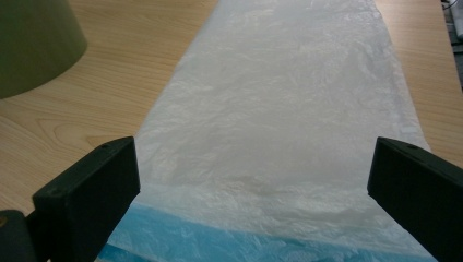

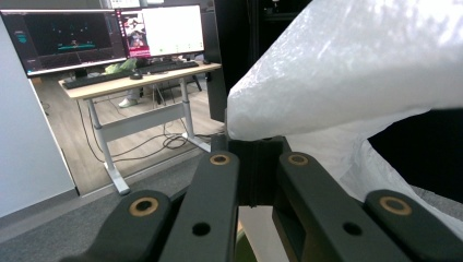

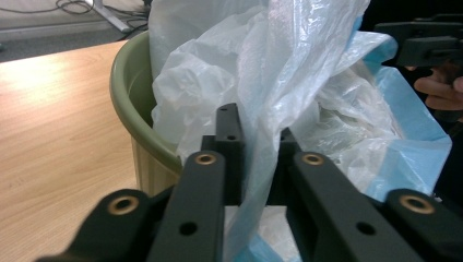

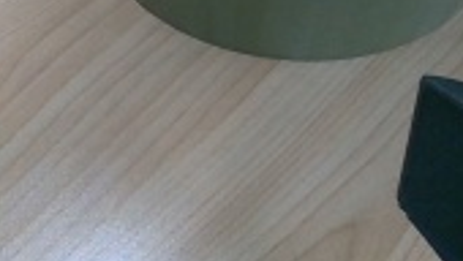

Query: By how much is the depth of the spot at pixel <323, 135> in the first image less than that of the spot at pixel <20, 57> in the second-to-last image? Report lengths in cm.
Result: 107.4
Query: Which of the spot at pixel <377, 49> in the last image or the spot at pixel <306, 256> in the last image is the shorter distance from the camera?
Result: spot at pixel <306, 256> in the last image
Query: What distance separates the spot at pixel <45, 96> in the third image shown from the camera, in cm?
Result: 37.8
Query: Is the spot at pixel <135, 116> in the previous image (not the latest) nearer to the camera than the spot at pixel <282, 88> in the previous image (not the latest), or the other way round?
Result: spot at pixel <282, 88> in the previous image (not the latest)
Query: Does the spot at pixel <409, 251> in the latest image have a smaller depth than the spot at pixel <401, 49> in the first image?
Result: Yes.
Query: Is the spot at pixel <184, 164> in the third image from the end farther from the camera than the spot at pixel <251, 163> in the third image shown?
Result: Yes.
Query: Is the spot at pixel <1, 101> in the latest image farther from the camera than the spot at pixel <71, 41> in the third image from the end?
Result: No.
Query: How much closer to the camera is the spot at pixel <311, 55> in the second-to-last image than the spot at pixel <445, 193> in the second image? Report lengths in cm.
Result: 104.2
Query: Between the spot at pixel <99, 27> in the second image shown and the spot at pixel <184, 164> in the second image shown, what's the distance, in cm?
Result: 112.0
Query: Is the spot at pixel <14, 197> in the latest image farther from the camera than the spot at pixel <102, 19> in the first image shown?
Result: No.
